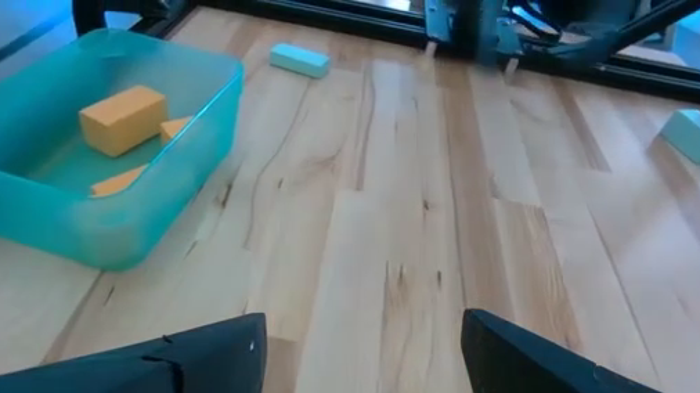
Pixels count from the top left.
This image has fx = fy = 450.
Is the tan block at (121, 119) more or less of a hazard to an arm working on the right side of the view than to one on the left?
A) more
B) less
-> B
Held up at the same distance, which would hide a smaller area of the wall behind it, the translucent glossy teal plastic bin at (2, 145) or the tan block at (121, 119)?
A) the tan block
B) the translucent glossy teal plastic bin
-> A
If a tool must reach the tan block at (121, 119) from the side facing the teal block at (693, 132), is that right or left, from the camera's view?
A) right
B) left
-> A
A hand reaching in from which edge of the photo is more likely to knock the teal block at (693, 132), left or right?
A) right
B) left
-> A
